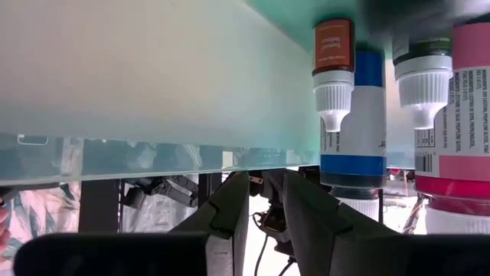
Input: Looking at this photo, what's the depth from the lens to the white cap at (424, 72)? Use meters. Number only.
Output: 0.087
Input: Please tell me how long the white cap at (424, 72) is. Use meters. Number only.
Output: 0.026
